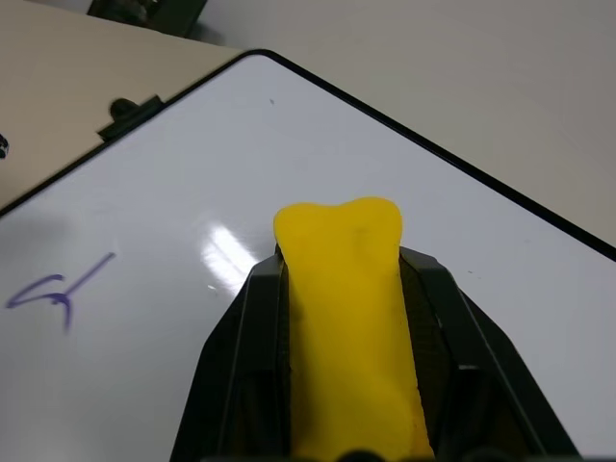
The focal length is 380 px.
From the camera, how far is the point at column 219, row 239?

13.7 cm.

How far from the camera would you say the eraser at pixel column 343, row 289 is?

9.0 cm.

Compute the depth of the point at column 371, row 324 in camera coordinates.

8.5 cm.

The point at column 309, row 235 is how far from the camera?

9.9 cm.

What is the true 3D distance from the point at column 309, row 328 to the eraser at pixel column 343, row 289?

1.2 cm.

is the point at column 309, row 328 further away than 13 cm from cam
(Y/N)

N.

